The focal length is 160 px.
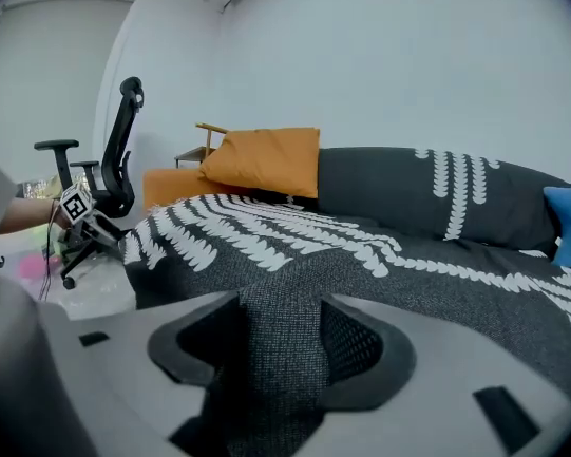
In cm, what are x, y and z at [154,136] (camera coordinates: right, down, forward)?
(-113.0, -77.4, 99.8)

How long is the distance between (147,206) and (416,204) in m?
0.984

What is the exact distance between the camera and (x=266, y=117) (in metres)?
0.877

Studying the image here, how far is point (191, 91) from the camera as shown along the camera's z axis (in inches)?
40.72

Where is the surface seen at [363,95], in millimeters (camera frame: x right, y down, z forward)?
(345, -568, 517)

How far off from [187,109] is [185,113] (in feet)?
0.154

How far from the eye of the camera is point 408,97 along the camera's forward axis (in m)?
0.409

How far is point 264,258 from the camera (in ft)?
0.745

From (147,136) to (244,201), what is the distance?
3.929 feet

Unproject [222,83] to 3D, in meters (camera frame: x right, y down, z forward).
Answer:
(-0.600, -1.368, 1.104)

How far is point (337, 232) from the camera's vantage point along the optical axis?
33.2 centimetres

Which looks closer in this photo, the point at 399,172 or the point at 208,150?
the point at 399,172

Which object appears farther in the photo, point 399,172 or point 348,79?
point 348,79

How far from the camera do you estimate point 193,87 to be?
103.0 centimetres

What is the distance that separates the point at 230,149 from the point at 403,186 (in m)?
0.689

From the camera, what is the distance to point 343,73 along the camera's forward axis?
20.89 inches

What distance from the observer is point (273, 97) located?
808 mm

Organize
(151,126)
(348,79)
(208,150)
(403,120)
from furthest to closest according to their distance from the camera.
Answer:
(151,126) > (208,150) > (348,79) > (403,120)

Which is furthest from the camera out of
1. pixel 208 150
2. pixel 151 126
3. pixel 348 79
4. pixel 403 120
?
pixel 151 126

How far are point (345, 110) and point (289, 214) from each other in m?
0.557

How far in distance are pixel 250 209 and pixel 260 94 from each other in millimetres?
908

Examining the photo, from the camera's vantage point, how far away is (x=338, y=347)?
0.077 meters

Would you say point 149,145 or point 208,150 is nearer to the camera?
point 208,150
